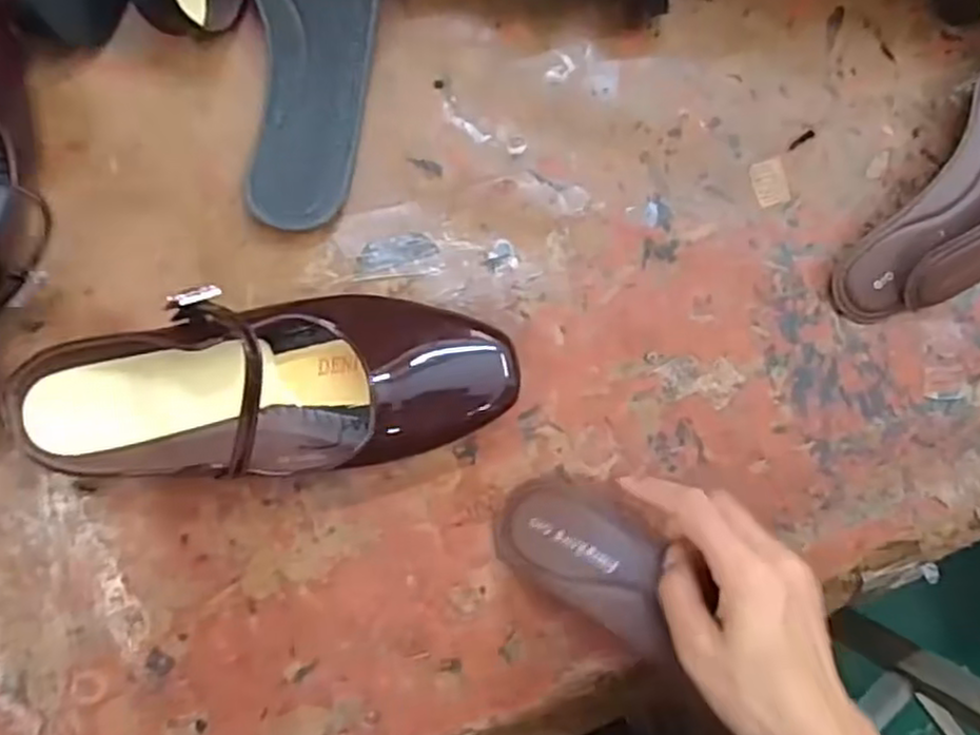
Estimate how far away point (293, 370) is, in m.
0.33
